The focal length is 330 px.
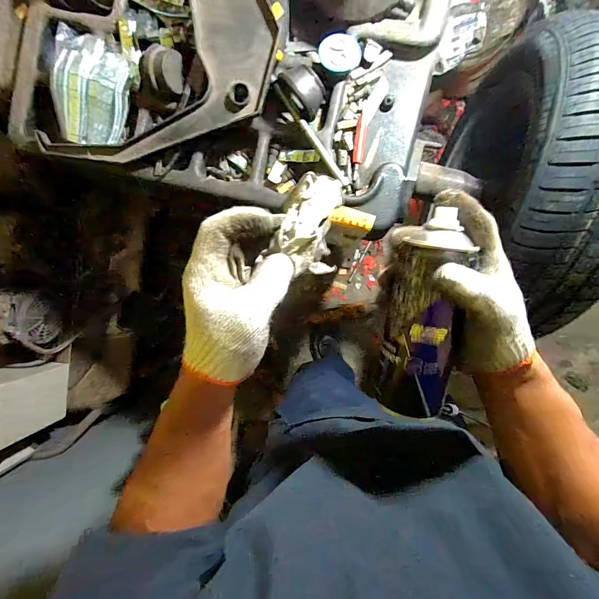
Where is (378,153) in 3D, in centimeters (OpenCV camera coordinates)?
(12.0, -22.2, 50.6)

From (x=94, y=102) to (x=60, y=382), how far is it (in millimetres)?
749

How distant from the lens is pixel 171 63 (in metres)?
0.474

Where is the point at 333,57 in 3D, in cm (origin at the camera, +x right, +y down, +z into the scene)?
(4.9, -35.0, 48.0)

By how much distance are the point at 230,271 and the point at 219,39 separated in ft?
1.320

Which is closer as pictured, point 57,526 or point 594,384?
point 57,526

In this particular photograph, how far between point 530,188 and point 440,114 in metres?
0.964

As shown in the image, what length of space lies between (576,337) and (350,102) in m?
1.404

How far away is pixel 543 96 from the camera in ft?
1.374

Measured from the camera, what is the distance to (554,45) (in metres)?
0.432

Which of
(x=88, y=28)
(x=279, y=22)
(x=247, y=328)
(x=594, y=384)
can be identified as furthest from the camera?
(x=594, y=384)

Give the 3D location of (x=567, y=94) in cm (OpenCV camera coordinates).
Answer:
(31.5, -24.1, 39.1)

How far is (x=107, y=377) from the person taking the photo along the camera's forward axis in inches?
41.76

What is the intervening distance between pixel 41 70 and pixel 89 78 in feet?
0.414

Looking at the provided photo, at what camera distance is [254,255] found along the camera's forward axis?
0.283m

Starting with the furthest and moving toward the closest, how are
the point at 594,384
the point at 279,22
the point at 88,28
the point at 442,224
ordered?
the point at 594,384, the point at 88,28, the point at 279,22, the point at 442,224

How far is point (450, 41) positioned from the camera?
3.080ft

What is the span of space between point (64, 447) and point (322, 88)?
1.105m

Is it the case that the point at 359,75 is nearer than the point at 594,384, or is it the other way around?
the point at 359,75

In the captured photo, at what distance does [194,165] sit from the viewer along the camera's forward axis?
20.14 inches

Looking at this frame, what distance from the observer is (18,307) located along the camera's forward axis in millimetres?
752

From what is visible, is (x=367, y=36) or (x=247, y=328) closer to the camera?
(x=247, y=328)

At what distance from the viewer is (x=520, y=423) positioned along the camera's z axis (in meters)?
0.302
